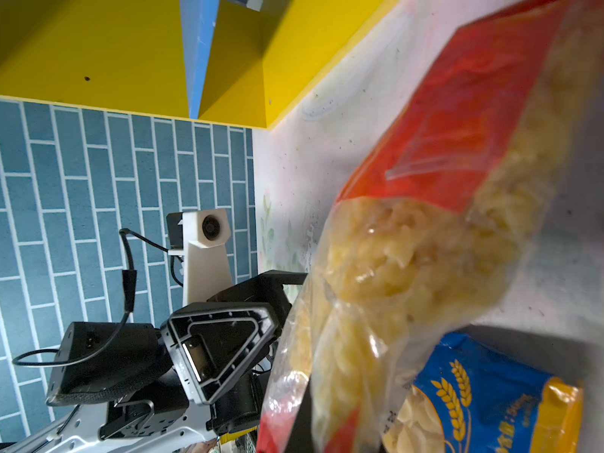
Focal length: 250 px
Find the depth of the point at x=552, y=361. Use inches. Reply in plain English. Roughly 4.9 in.
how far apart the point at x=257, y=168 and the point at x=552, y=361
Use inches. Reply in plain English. Roughly 23.9 in.
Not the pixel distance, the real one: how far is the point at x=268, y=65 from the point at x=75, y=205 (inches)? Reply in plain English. I'd say 19.3 in.
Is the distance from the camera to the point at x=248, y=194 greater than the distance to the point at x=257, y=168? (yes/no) yes
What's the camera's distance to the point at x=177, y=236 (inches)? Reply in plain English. Its depth is about 8.6 in.
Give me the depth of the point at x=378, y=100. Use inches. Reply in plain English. It's 9.4 in away.
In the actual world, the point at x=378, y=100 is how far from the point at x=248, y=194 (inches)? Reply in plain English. Best guess: 21.7 in.
